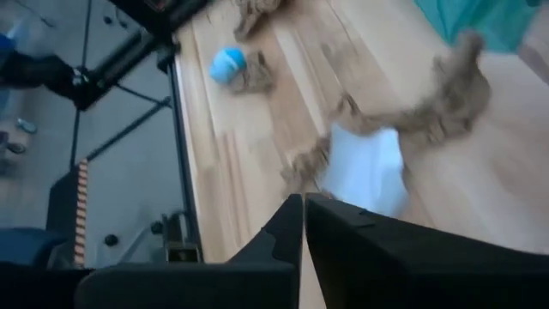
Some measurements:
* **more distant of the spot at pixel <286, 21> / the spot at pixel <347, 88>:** The spot at pixel <286, 21>
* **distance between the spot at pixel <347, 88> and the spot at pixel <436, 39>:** 94 mm
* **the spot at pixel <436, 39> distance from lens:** 268 mm
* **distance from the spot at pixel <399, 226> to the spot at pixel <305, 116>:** 259 mm
